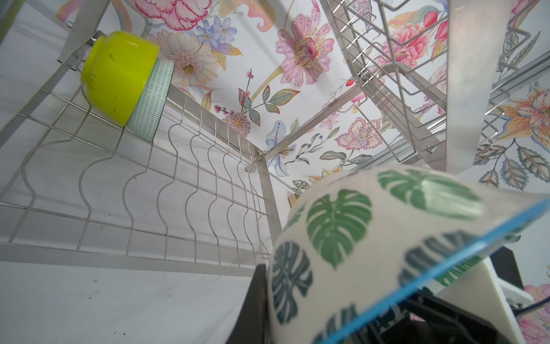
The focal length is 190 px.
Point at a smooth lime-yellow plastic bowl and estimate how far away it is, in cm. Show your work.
Location: (121, 60)
Opposite edges: (99, 109), (132, 34)
Size in the image = sqrt((132 - 99)**2 + (109 - 34)**2) = 82 px
Physical size ~ 8.9 cm
Distance from the camera = focal length * physical size / size in the image = 190 * 8.9 / 82 = 20.6 cm
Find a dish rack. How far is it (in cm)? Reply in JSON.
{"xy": [92, 177], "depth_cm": 23.6}
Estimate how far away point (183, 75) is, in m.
0.440
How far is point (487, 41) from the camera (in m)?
0.108
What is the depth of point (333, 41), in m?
0.450
